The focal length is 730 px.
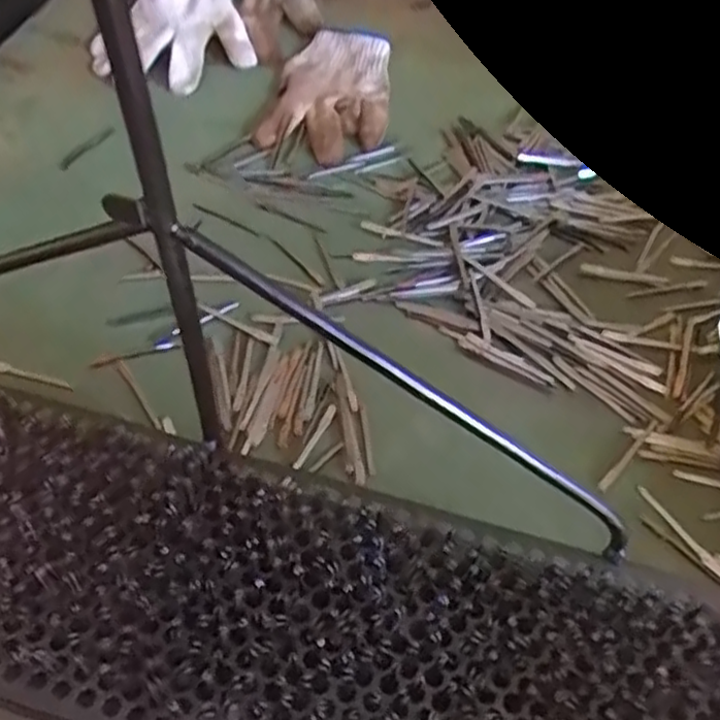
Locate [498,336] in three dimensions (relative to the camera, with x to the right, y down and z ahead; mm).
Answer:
(99, -17, 522)

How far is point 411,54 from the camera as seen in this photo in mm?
817

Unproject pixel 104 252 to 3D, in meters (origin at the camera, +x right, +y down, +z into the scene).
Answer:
(-0.184, -0.078, 0.524)

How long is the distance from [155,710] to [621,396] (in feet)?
1.139

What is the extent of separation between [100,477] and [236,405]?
137 mm

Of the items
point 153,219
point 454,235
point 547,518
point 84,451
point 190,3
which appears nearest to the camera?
point 153,219

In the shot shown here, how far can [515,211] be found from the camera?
60.4 centimetres

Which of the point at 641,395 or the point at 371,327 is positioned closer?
the point at 641,395

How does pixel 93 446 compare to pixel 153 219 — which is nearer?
pixel 153 219

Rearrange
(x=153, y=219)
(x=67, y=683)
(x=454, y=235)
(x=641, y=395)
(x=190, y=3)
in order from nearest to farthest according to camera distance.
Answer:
(x=153, y=219) → (x=67, y=683) → (x=641, y=395) → (x=454, y=235) → (x=190, y=3)

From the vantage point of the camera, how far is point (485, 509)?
449 mm

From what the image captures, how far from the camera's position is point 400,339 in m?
0.636

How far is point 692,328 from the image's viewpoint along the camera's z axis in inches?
20.95

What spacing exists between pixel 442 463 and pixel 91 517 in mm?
223

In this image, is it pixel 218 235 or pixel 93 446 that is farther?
pixel 218 235

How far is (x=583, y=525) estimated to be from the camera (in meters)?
0.443

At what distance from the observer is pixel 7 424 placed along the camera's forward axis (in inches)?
14.86

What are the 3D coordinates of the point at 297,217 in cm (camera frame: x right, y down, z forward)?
(-5.2, -11.9, 60.9)

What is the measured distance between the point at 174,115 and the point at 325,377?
34.1 centimetres

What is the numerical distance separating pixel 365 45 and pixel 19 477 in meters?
0.551

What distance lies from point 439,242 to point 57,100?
38.6cm

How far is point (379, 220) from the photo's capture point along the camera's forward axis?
1.973 ft

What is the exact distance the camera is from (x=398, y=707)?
1.020 feet
